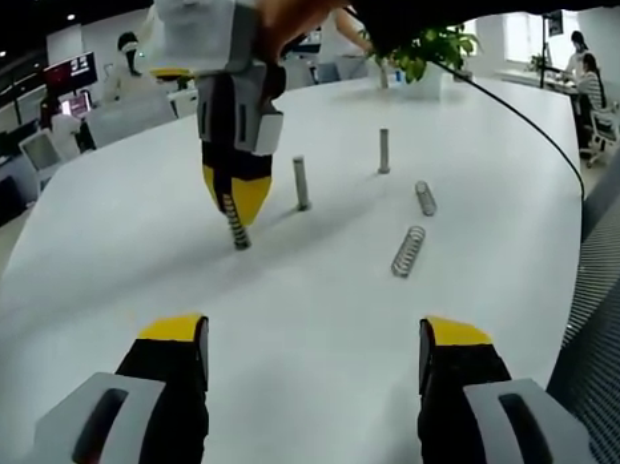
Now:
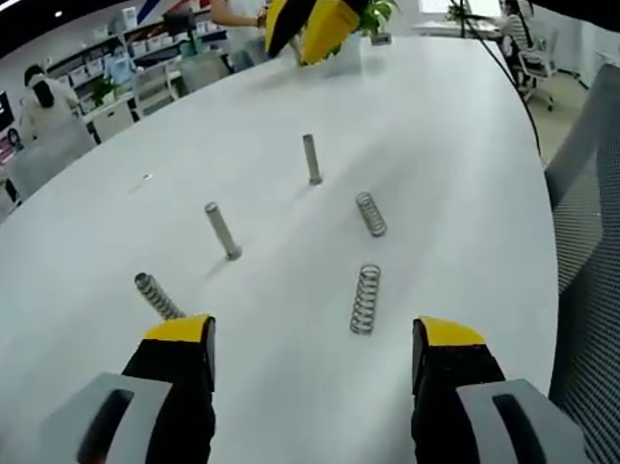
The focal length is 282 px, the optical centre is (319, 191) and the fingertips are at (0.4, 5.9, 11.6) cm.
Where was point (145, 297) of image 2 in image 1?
[227, 215]
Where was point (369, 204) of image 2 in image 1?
[425, 192]
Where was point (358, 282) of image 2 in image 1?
[404, 240]
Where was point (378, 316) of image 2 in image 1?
[415, 268]
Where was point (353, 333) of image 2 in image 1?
[392, 274]
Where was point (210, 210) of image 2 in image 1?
[297, 161]
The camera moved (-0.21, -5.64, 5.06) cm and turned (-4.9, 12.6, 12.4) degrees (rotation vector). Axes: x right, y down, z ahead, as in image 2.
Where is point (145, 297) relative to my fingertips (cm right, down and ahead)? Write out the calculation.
Match in image 1: (227, 215)
Lens distortion: too large to triangulate
Depth ≈ 16.0 cm
Right of the camera ≈ -12.2 cm
Down from the camera ≈ 7.4 cm
Offset = (right, down, depth) − fingertips = (-12.2, 7.4, 16.0) − (0.4, 5.9, 11.6) = (-12.6, 1.5, 4.4) cm
Would the fingertips close on that exact spot? no
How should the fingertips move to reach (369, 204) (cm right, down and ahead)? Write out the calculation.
Match in image 1: (425, 192)
Lens distortion: small
Without the rotation = (425, 192) rotated by (4.9, -12.6, -12.4) degrees = (355, 153)
Shift in y = 153 − 204 = -51 px
Pixels from centre = 153 − 191 = -38 px
Depth = (focal length × move down − pixels from centre × move ahead) ÷ shift = (282 × (-5.64) − (-38) × 5.06) ÷ (-51) = (-1590.48 − (-192.28)) ÷ (-51) = -1398.2 ÷ (-51) = 27.4 cm
Right of the camera = (x − centre x) × depth ÷ focal length = (369 − 319) × 27.4 ÷ 282 = 4.9 cm
Down from the camera = (y − centre y) × depth ÷ focal length = (204 − 191) × 27.4 ÷ 282 = 1.3 cm
Offset = (right, down, depth) − fingertips = (4.9, 1.3, 27.4) − (0.4, 5.9, 11.6) = (4.5, -4.6, 15.8) cm
Would the fingertips close on that exact spot? no
